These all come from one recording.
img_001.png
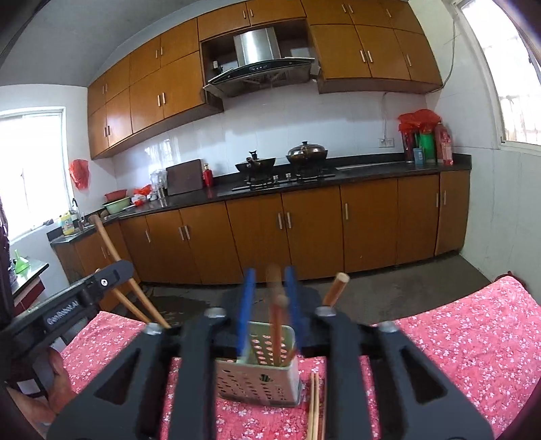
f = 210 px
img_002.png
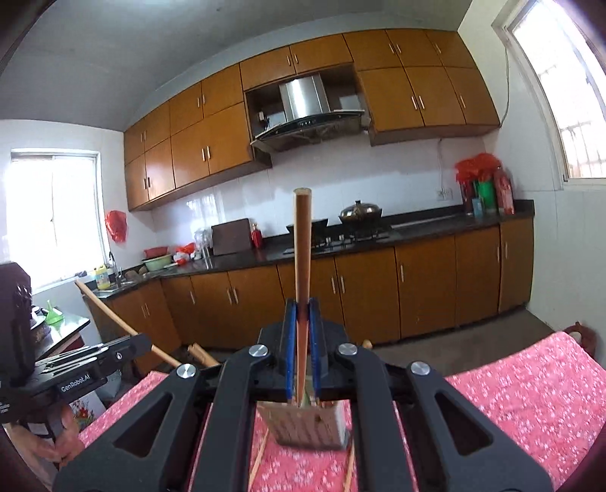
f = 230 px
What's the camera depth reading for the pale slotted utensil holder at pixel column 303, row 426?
Along the camera's viewing axis, the pale slotted utensil holder at pixel column 303, row 426 is 0.28 m out.
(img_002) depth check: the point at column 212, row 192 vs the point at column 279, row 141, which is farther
Of the two, the point at column 212, row 192 and the point at column 279, row 141, the farther is the point at column 212, row 192.
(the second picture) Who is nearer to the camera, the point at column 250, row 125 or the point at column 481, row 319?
Of the point at column 250, row 125 and the point at column 481, row 319, the lower depth value goes to the point at column 481, row 319.
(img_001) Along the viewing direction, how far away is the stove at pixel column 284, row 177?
The distance between the lens and the stove at pixel column 284, row 177 is 1.48 m.
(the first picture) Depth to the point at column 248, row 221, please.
The camera is separated from the point at column 248, row 221 by 1.41 m.
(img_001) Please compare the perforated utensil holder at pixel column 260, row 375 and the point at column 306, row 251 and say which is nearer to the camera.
In the comparison between the perforated utensil holder at pixel column 260, row 375 and the point at column 306, row 251, the closer to the camera is the perforated utensil holder at pixel column 260, row 375.
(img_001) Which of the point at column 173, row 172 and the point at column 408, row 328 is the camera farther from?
Depth comparison of the point at column 173, row 172 and the point at column 408, row 328: the farther is the point at column 173, row 172.
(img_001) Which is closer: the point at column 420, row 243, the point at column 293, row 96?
Of the point at column 420, row 243 and the point at column 293, row 96, the camera is closer to the point at column 420, row 243.
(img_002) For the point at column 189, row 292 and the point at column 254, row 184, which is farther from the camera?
For the point at column 189, row 292 versus the point at column 254, row 184, the deeper object is the point at column 254, row 184.
